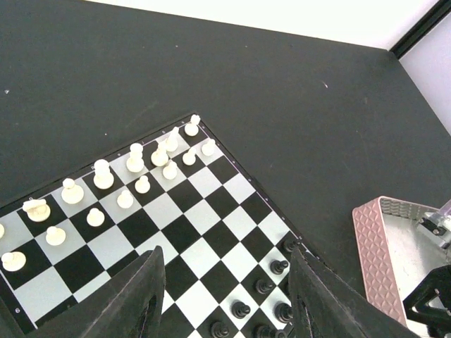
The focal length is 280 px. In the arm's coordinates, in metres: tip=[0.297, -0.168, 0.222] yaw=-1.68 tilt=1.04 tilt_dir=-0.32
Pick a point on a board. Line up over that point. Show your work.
Board: pixel (220, 232)
Spot straight below the gripper: (153, 313)
Offset right in the picture: about 0.060 m
Offset up in the picture: about 0.084 m
Picture right, in the arm's axes = (cos(yaw), sin(yaw)) = (cos(-1.68), sin(-1.68)) = (-0.109, -0.994)
Picture up, in the arm's axes = (-sin(yaw), cos(yaw)) = (0.994, -0.109)
Move = offset right * picture right + offset up * picture up = 0.060 * (-0.109, -0.994) + 0.084 * (0.994, -0.109) = (0.077, -0.069) m
Goal = tip + move = (0.297, -0.168) + (0.077, -0.069) = (0.374, -0.237) m
Distance to move = sqrt(0.077^2 + (-0.069)^2) = 0.103 m
Already lined up (within 0.02 m)? 0.103 >= 0.02, so no
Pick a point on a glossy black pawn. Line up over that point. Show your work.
Glossy black pawn: pixel (240, 310)
Spot straight below the gripper: (153, 313)
Offset right in the picture: about 0.081 m
Offset up in the picture: about 0.004 m
Picture right, in the arm's axes = (cos(yaw), sin(yaw)) = (cos(-1.68), sin(-1.68)) = (-0.109, -0.994)
Picture up, in the arm's axes = (-sin(yaw), cos(yaw)) = (0.994, -0.109)
Move = offset right * picture right + offset up * picture up = 0.081 * (-0.109, -0.994) + 0.004 * (0.994, -0.109) = (-0.005, -0.081) m
Goal = tip + move = (0.297, -0.168) + (-0.005, -0.081) = (0.292, -0.249) m
Distance to move = sqrt((-0.005)^2 + (-0.081)^2) = 0.081 m
Already lined up (within 0.02 m)? 0.081 >= 0.02, so no
